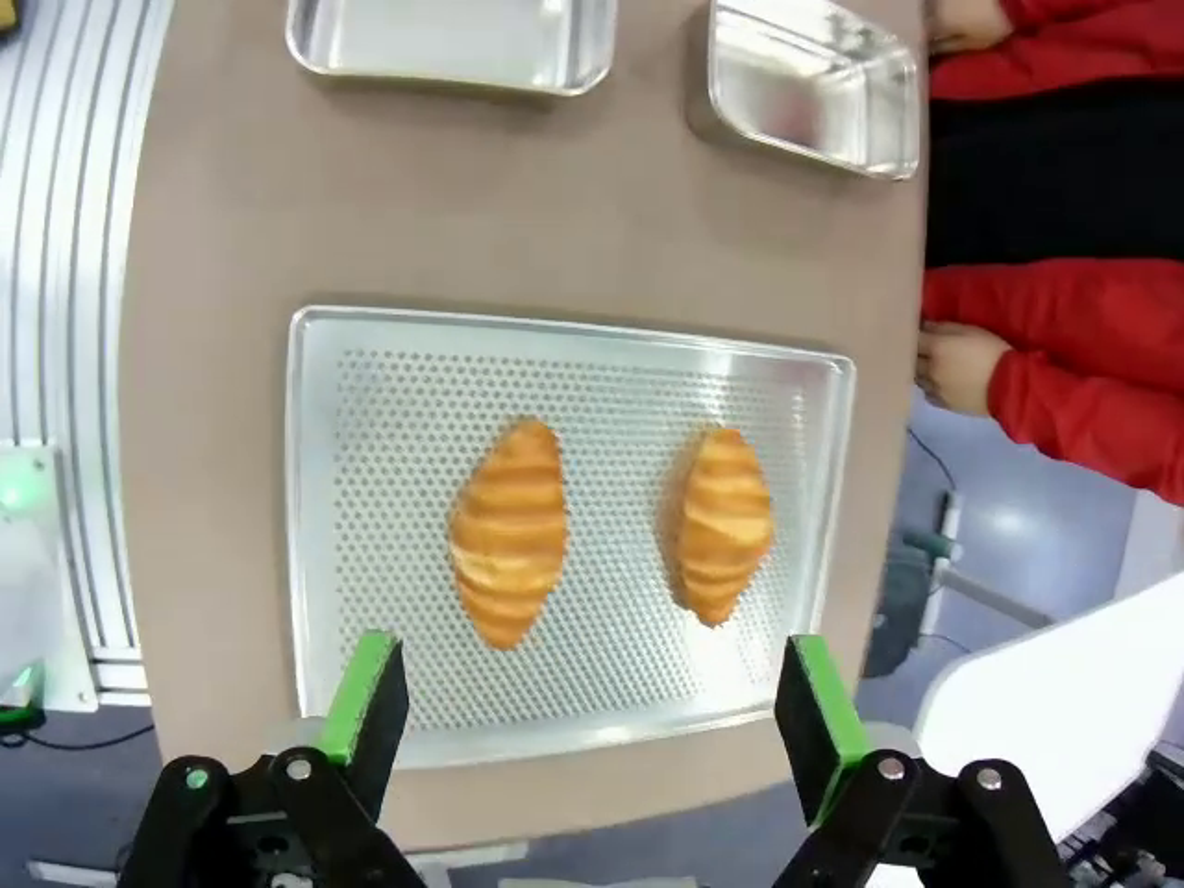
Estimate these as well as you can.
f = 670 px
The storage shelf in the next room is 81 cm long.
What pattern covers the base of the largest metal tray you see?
Rows of small round holes
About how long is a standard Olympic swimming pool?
50 metres
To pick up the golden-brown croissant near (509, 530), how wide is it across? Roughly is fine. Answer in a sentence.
Edge to edge, the golden-brown croissant near (509, 530) spans 3 in.
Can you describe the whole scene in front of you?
Two golden-brown croissants lie on a perforated metal tray on a brownish table, with two empty metal containers beyond it. A person with red sleeves stands at the right side of the table. My black gripper fingers with green pads are at the bottom of the view.
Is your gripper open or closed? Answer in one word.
Open
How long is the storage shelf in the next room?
81 cm
